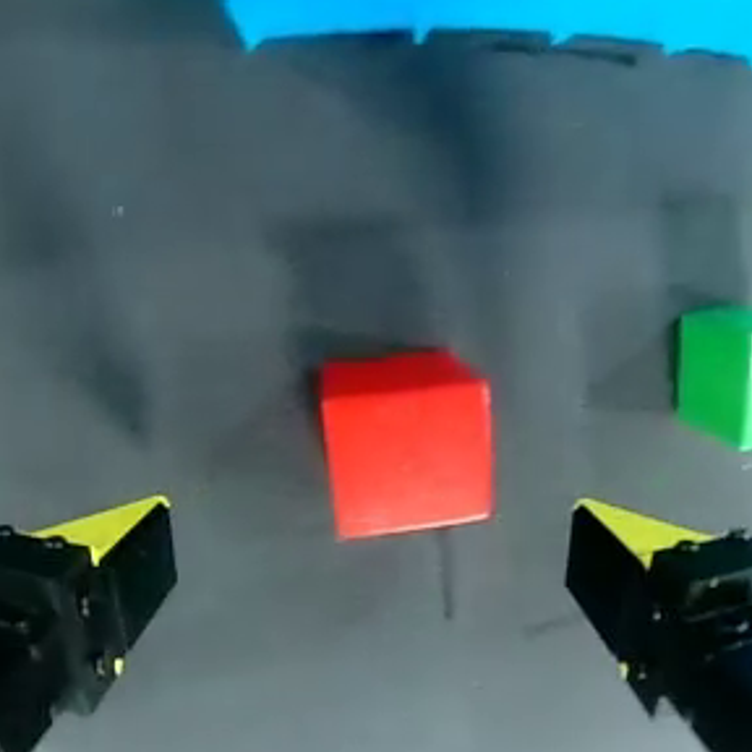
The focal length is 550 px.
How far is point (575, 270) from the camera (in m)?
0.125
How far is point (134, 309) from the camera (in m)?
0.114
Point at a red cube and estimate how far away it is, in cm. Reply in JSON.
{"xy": [406, 419], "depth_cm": 9.6}
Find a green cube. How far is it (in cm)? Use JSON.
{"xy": [748, 366], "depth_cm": 10.4}
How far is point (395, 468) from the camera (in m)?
0.097
